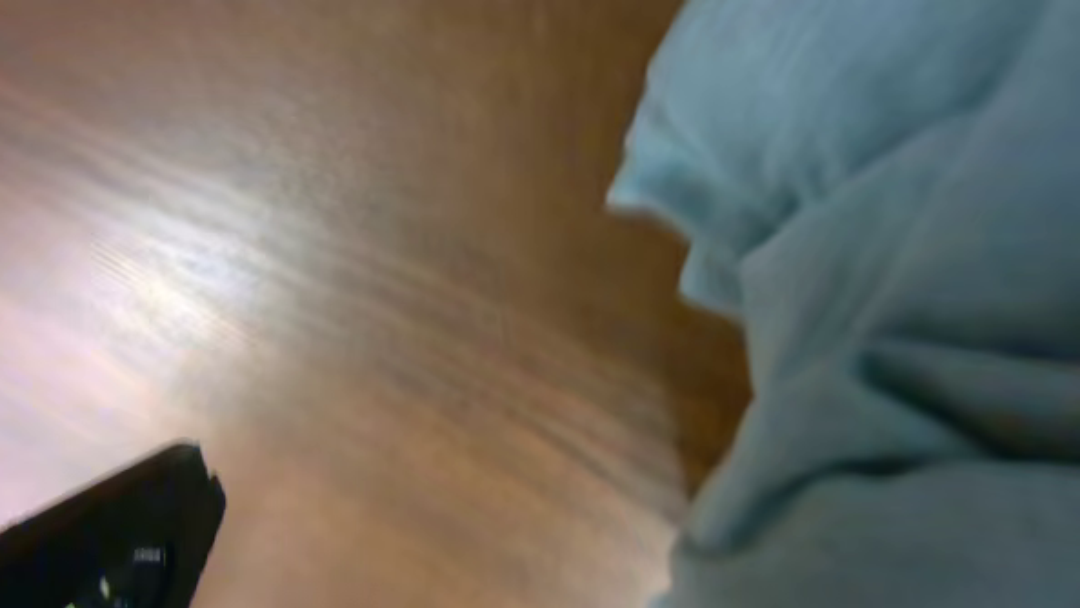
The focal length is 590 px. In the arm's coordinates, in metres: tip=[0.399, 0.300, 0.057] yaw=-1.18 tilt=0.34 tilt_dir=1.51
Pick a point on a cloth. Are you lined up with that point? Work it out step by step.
Cloth: at (855, 135)
Spot straight below the gripper: (572, 385)
Offset right in the picture ≈ 0.055 m
Offset up in the picture ≈ 0.064 m
Picture right, in the arm's axes = (cos(yaw), sin(yaw)) = (cos(-1.18), sin(-1.18)) = (0.381, -0.925)
Picture up, in the arm's axes = (-sin(yaw), cos(yaw)) = (0.925, 0.381)
Move = offset right × picture right + offset up × picture up = 0.055 × (0.381, -0.925) + 0.064 × (0.925, 0.381) = (0.080, -0.026) m
New position = tip + move = (0.399, 0.300) + (0.080, -0.026) = (0.479, 0.274) m
Distance to move = √(0.080² + (-0.026)²) = 0.084 m
Lined up (within 0.02 m)? 0.084 ≥ 0.02, so no
